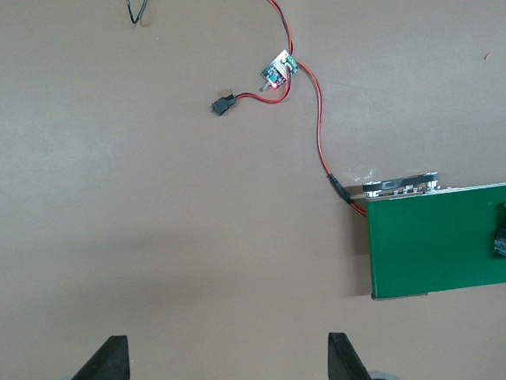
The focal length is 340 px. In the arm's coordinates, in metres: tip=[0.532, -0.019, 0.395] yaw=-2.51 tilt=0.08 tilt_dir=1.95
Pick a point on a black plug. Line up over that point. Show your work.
Black plug: pixel (225, 102)
Spot straight below the gripper: (250, 212)
Error right in the image ≈ -0.035 m
Error up in the image ≈ 0.174 m
Image right, in the arm's axes = (cos(yaw), sin(yaw)) = (cos(-2.51), sin(-2.51)) = (-0.807, -0.590)
Image up, in the arm's axes = (-sin(yaw), cos(yaw)) = (0.590, -0.807)
Move = error right × image right + error up × image up = -0.035 × (-0.807, -0.590) + 0.174 × (0.590, -0.807) = (0.131, -0.120) m
New position = tip + move = (0.532, -0.019) + (0.131, -0.120) = (0.663, -0.139) m
Distance to move = √(0.131² + (-0.120)²) = 0.178 m
Lined up before moving (within 0.02 m)? 0.178 ≥ 0.02, so no
